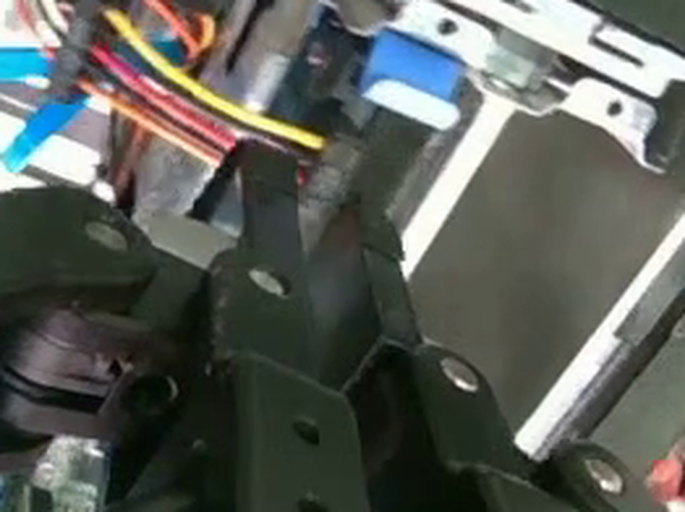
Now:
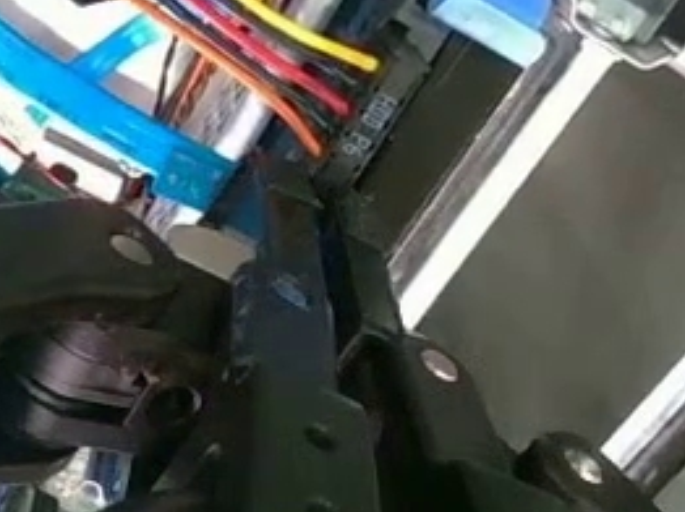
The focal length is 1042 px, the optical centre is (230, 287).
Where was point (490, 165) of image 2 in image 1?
[422, 196]
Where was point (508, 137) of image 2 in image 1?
[434, 174]
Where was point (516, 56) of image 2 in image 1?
[433, 121]
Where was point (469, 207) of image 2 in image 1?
[405, 236]
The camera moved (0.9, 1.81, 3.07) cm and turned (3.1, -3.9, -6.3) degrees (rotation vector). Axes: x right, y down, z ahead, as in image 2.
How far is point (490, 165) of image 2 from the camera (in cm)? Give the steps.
Same point in image 1: (422, 196)
Lens distortion: small
Corrected for the turn = (422, 196) rotated by (-3.1, 3.9, 6.3) degrees = (502, 277)
Parallax in y = 277 - 165 = 112 px
Pixels from centre = 277 - 287 = -10 px
Depth = (focal length * move down - pixels from centre * move ahead) / parallax = (1042 * 1.81 - (-10) * 3.07) / 112 = (1886.02 - (-30.7)) / 112 = 1916.72 / 112 = 17.1 cm
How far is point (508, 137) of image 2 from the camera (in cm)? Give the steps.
Same point in image 1: (434, 174)
Lens distortion: small
Corrected for the turn = (434, 174) rotated by (-3.1, 3.9, 6.3) degrees = (516, 257)
Parallax in y = 257 - 137 = 120 px
Pixels from centre = 257 - 287 = -30 px
Depth = (focal length * move down - pixels from centre * move ahead) / parallax = (1042 * 1.81 - (-30) * 3.07) / 120 = (1886.02 - (-92.1)) / 120 = 1978.12 / 120 = 16.5 cm
